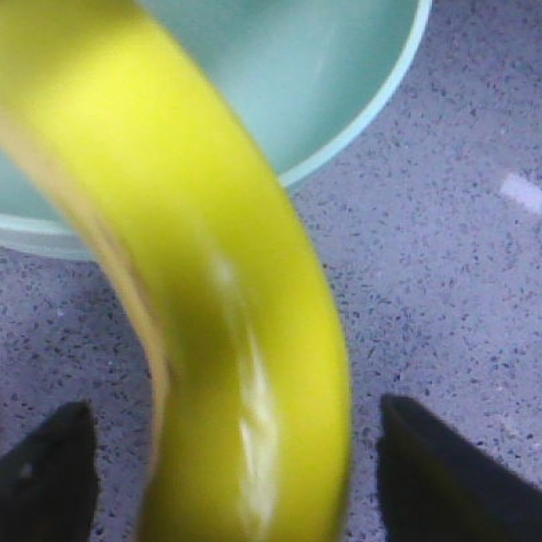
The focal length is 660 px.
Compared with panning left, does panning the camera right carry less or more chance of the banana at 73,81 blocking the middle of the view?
less
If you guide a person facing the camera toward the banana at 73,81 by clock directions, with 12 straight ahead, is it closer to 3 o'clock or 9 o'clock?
3 o'clock
